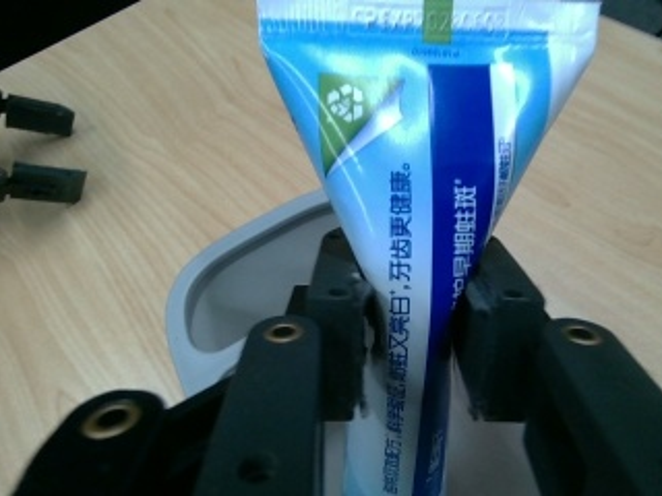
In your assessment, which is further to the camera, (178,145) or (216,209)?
(178,145)

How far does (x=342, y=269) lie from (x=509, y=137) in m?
0.039

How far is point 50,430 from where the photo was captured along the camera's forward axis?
0.238 meters

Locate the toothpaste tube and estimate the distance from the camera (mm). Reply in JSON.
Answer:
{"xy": [425, 176], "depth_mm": 76}

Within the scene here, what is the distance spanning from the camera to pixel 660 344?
207mm

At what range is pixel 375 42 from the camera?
7.2 cm

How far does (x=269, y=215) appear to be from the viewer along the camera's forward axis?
0.144m

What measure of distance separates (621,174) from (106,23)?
0.462 m

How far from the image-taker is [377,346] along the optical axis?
0.287ft

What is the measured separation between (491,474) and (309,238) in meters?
0.134

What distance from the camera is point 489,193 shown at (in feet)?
0.250

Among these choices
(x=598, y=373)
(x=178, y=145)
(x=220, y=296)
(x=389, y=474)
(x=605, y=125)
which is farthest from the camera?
(x=178, y=145)

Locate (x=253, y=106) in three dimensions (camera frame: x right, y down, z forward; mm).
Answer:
(-58, -108, 347)

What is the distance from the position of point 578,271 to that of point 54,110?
1.213 ft

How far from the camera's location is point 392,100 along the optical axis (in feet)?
0.242

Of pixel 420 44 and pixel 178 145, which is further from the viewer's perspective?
pixel 178 145

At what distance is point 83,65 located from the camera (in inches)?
16.22

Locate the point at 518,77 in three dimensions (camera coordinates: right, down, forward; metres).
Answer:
(0.031, -0.028, 0.071)
